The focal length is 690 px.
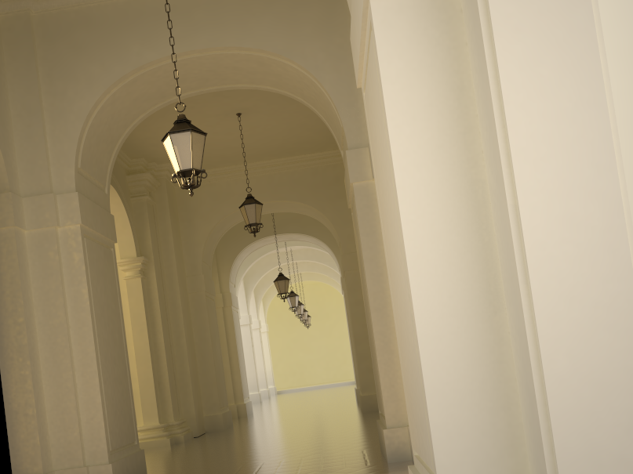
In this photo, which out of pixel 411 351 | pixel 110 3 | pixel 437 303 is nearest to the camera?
pixel 437 303

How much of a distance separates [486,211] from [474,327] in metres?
0.72

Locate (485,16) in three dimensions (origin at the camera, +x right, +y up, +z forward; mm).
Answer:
(947, 1223, 4138)

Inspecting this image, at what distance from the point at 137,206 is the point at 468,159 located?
12.7 m

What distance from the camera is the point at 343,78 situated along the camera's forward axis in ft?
30.3

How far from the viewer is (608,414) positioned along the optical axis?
3.68 meters

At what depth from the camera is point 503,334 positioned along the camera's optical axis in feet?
13.7

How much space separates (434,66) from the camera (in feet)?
14.7

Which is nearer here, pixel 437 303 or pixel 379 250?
pixel 437 303

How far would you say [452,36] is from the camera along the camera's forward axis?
4.51 m

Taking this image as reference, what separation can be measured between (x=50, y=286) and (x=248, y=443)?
18.4ft

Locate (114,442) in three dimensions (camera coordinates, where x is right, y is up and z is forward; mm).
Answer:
(-2699, -2730, 8809)

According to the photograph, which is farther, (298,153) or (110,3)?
(298,153)

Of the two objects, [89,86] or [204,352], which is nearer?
[89,86]

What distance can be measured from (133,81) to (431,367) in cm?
696

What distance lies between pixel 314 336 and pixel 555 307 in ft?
132

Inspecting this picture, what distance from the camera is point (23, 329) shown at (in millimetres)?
8386

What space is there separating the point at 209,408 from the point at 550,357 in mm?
14150

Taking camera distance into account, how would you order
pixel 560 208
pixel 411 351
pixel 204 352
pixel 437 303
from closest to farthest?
1. pixel 560 208
2. pixel 437 303
3. pixel 411 351
4. pixel 204 352

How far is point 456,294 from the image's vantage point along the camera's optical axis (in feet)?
13.8

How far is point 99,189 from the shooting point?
10065mm

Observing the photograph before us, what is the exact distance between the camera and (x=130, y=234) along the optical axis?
15317 mm

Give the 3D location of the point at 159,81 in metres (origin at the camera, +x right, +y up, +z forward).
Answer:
(-2.20, 2.15, 9.96)
